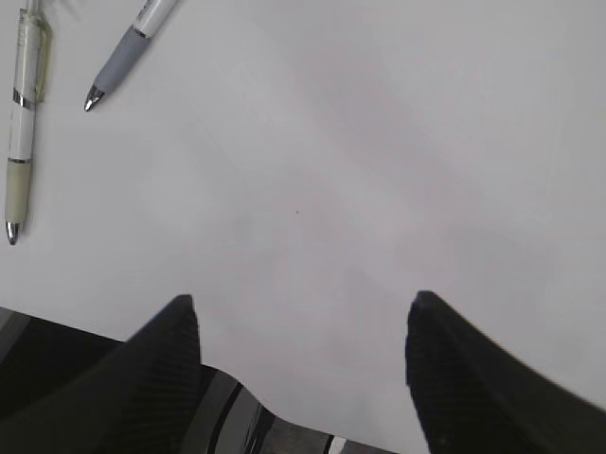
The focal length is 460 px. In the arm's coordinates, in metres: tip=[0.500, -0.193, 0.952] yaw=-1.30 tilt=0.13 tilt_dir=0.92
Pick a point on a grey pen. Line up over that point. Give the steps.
Grey pen: pixel (131, 49)
Spot straight below the gripper: (317, 166)
Error right in the picture ≈ -0.101 m
Error up in the picture ≈ 0.064 m
Picture right, in the arm's axes = (cos(yaw), sin(yaw)) = (cos(-1.30), sin(-1.30)) = (0.267, -0.964)
Picture up, in the arm's axes = (-sin(yaw), cos(yaw)) = (0.964, 0.267)
Move = error right * picture right + error up * picture up = -0.101 * (0.267, -0.964) + 0.064 * (0.964, 0.267) = (0.035, 0.114) m
Target = tip + move = (0.500, -0.193) + (0.035, 0.114) = (0.535, -0.079) m
Length of the move = sqrt(0.035^2 + 0.114^2) = 0.119 m
Lined up before the move (within 0.02 m)? 0.119 >= 0.02, so no
